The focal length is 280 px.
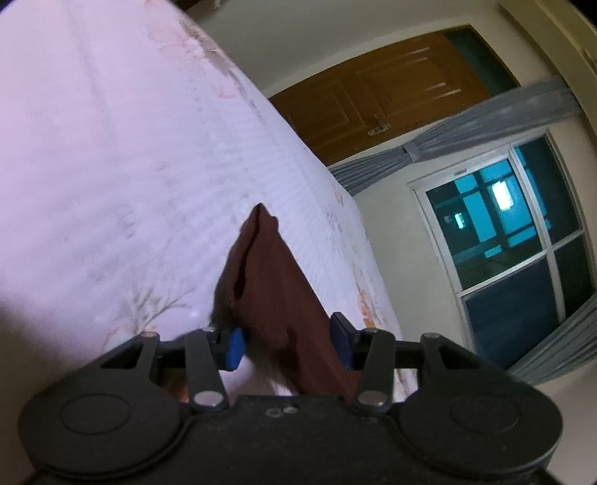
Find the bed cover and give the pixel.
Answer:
(112,149)

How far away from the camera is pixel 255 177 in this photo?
217mm

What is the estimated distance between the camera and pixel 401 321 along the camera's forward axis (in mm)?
1748

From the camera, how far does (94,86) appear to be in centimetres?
8.1

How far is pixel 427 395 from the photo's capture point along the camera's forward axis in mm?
56

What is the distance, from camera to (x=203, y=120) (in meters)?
0.167

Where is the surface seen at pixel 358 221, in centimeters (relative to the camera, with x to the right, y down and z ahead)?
(23.2, -11.6, 95.1)

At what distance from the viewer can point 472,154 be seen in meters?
1.560

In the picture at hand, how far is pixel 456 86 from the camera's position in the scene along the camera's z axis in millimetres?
1527

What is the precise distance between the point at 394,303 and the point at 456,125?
1.264 meters

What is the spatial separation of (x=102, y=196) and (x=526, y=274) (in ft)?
7.508

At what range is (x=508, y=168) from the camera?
1529 millimetres

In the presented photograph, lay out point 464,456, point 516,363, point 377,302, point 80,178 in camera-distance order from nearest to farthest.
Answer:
1. point 464,456
2. point 80,178
3. point 377,302
4. point 516,363

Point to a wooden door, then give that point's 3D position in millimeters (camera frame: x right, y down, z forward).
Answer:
[388, 97], at (695, -1143, 1703)

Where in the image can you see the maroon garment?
(276,283)

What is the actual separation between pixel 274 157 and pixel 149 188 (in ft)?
0.656

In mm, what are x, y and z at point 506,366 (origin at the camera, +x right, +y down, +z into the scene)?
(1617, 844, 1509)

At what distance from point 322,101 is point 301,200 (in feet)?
6.244

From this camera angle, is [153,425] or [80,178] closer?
[153,425]

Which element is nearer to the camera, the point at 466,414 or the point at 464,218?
the point at 466,414
